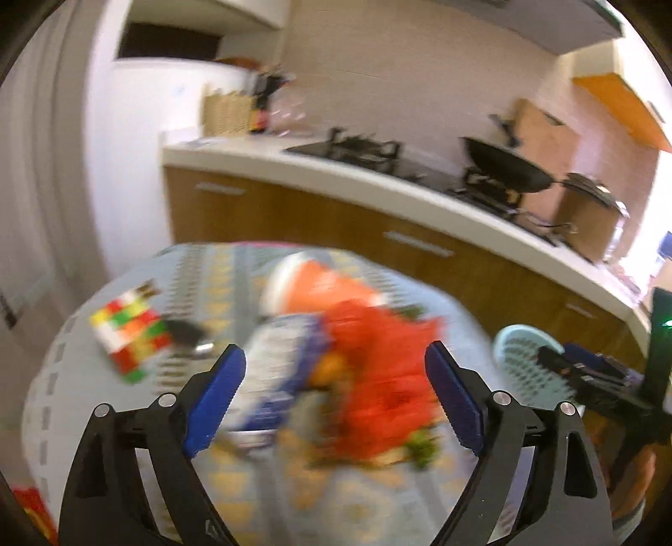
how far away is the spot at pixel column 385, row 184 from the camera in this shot 464 millimetres
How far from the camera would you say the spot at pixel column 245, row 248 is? 383 millimetres
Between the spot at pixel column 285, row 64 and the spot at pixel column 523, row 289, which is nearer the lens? the spot at pixel column 523, row 289
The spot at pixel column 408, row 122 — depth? 834 millimetres
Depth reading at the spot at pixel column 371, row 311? 231 millimetres
